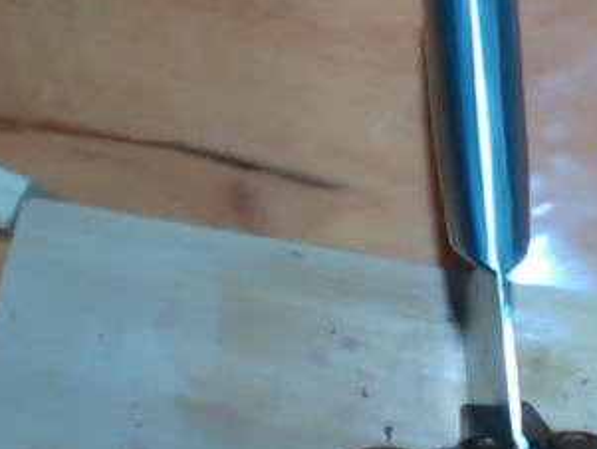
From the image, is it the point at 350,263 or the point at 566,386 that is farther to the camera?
the point at 350,263

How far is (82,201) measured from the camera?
32.8cm

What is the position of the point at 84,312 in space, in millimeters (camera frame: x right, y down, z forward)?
(-70, 29, 300)

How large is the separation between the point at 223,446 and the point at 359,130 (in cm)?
11.5

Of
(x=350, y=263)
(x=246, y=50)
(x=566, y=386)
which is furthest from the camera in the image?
(x=246, y=50)

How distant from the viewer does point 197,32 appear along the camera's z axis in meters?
0.334

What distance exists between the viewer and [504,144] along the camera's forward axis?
18.6cm

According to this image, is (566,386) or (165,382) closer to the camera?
(566,386)

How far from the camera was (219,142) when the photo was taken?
32.2 cm

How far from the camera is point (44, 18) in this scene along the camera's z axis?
0.349m

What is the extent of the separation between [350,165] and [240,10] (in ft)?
0.243

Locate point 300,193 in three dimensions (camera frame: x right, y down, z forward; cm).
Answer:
(0.1, -1.1, 31.1)

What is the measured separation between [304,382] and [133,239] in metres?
0.075

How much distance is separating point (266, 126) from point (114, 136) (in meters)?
0.057

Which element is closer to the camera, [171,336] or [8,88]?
[171,336]

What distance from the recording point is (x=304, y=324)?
0.282m

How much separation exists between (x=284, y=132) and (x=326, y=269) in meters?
0.059

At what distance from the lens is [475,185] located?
18.7 centimetres

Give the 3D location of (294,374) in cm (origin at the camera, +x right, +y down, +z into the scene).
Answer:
(-0.1, 4.7, 27.9)

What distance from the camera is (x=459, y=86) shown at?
18.8 cm

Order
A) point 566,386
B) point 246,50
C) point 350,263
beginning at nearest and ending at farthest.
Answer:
point 566,386 → point 350,263 → point 246,50

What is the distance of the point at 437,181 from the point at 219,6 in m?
0.107

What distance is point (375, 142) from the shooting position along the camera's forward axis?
0.309 m
